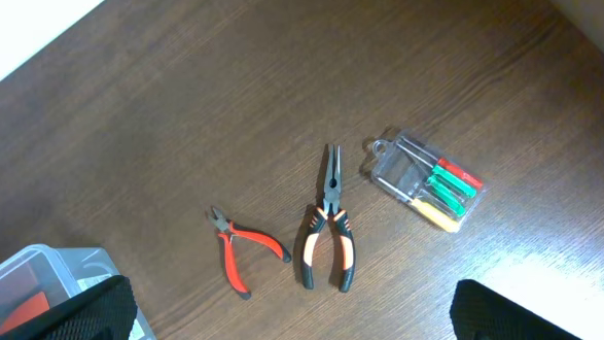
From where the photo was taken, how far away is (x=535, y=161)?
389 millimetres

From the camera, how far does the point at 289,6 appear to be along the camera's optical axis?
43.8 cm

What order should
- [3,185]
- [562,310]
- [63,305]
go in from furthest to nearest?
[3,185] > [562,310] > [63,305]

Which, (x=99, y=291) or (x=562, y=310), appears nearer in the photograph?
(x=99, y=291)

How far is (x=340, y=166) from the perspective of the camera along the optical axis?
15.61 inches

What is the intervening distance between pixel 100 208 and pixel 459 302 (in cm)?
44.0

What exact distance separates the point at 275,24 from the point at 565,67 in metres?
0.36

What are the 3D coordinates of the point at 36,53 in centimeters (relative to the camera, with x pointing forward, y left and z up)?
(45.2, 37.0, 16.3)

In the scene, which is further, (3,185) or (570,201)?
(3,185)

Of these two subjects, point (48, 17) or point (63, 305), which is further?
point (48, 17)

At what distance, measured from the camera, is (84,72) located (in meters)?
0.44

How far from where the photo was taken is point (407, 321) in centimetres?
37.3

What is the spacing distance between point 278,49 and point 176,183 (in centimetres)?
21.4

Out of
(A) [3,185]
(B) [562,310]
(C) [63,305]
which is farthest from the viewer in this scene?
(A) [3,185]

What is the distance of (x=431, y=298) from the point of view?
37.5 cm

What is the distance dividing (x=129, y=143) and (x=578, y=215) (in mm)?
542

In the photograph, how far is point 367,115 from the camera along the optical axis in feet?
1.34

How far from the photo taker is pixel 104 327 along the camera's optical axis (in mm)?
79

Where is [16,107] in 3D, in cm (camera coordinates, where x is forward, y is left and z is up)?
(44.2, 38.9, 8.5)

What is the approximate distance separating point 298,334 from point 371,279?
0.341 feet

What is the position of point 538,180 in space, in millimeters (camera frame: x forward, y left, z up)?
(386, -271, -12)

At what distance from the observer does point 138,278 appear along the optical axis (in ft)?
1.31

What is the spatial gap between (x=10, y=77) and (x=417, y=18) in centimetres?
55.4
